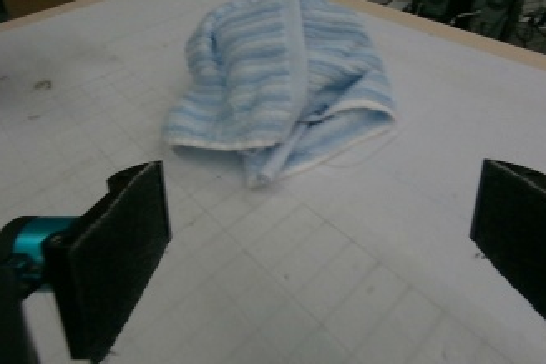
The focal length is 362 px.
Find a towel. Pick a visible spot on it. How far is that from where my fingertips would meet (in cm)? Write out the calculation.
Where the fingertips would meet: pixel (309, 184), depth: about 11.2 cm
Towel: pixel (280, 71), depth: about 24.3 cm
Ahead = object depth - fingertip depth = 24.3 - 11.2 = 13.1 cm
Right of the fingertips: about -1.0 cm
Down from the fingertips: about -6.8 cm
Total distance = sqrt(ahead^2 + right^2 + down^2) = sqrt(13.1^2 + (-1.0)^2 + (-6.8)^2) = 14.8 cm
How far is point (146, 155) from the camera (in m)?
0.267
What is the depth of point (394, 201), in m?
0.226
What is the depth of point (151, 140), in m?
0.280
